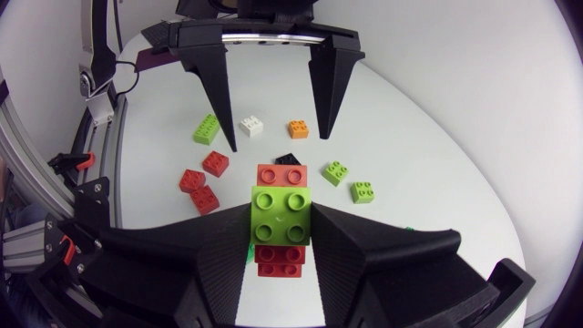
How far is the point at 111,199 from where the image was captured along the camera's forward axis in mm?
218

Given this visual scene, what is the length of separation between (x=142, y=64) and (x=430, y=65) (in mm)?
1017

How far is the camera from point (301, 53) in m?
0.742

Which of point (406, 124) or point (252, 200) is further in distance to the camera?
point (406, 124)

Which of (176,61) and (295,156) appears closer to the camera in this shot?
(295,156)

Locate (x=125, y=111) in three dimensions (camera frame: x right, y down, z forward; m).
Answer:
(-0.376, -0.099, 0.379)

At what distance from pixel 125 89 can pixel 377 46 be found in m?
0.922

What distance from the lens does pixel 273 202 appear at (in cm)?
10.7

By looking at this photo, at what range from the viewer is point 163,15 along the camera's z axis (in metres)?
1.856

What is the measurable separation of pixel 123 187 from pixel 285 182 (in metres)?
0.306

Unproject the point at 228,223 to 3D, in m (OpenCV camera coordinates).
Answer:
(-0.020, 0.025, 0.069)

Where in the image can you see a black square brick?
[289, 159]

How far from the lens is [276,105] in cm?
47.0

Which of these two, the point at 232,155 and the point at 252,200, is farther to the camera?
the point at 232,155

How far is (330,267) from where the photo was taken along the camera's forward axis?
0.215 ft

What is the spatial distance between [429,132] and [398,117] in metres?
0.117

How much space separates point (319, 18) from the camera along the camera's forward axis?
933mm

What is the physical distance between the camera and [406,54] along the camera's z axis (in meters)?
0.610
